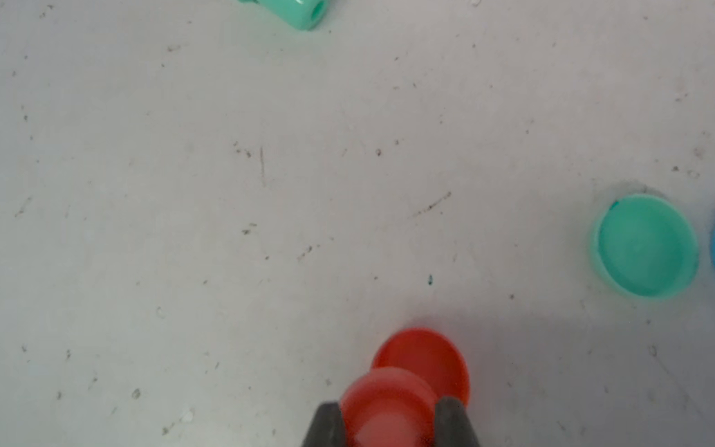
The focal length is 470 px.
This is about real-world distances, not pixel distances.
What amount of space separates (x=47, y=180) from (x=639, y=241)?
0.19 metres

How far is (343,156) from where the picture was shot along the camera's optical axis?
0.484 feet

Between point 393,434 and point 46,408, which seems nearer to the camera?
point 393,434

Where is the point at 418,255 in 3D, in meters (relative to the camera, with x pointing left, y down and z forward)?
(-0.018, 0.008, 0.140)

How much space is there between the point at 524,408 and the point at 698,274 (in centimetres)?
6.0

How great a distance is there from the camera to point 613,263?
5.10 inches

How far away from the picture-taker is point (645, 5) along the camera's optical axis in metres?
0.14

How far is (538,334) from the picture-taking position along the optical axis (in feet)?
0.43

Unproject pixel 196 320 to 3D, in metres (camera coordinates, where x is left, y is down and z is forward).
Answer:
(0.048, 0.026, 0.147)

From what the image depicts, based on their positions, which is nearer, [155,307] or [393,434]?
[393,434]

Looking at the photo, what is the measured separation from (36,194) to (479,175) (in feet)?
0.48

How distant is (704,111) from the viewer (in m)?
0.13

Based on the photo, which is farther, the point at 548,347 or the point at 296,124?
the point at 296,124

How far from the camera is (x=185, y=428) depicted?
5.64 inches

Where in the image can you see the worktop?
(88,260)

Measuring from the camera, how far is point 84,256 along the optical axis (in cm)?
15.6

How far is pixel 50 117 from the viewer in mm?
166

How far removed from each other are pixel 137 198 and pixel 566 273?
0.14 metres
